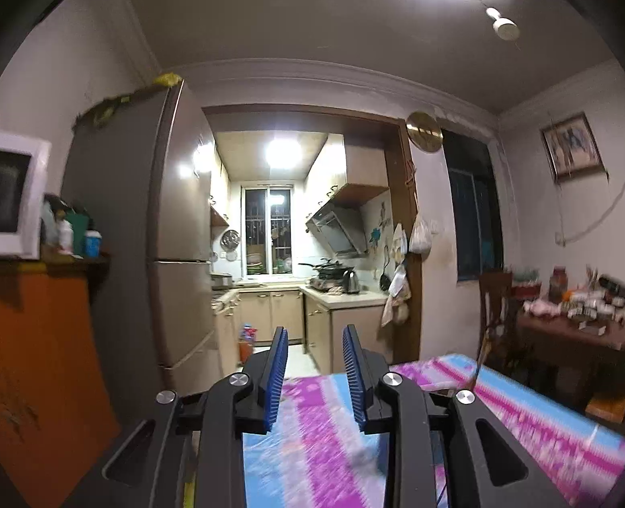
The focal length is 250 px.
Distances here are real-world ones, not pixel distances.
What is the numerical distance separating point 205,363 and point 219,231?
2705mm

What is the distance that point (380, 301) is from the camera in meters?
1.806

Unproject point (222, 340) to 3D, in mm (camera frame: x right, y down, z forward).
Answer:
(-680, 643, 1697)

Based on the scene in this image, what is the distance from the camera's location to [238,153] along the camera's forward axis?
2603 mm

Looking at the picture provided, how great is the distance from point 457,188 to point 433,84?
37.48 inches

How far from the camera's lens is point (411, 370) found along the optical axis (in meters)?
0.684

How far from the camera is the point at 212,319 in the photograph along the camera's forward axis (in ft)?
3.871

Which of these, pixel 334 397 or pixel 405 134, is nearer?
pixel 334 397

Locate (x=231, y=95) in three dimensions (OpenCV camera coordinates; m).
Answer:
(-0.552, -1.093, 1.387)

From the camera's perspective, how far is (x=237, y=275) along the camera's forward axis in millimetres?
3442

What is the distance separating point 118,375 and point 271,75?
193.8 centimetres

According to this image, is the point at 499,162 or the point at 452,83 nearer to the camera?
the point at 452,83

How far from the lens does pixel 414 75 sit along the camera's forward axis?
1.503m

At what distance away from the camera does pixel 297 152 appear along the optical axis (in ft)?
8.836

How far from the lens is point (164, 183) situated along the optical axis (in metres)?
0.696

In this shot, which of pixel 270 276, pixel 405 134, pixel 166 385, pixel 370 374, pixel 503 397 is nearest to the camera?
pixel 370 374

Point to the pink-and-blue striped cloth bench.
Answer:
(516,416)

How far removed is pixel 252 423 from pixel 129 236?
84.5 cm
